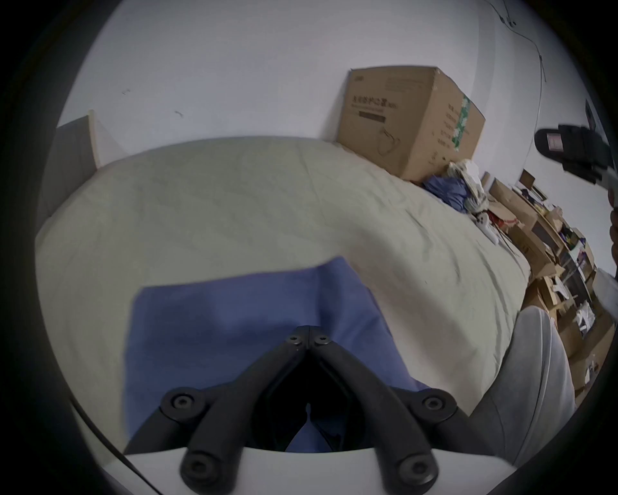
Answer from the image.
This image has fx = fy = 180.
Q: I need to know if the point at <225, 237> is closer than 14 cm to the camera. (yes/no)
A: No.
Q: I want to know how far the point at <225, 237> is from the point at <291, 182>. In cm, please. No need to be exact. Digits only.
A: 22
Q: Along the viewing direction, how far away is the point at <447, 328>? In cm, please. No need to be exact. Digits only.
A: 18
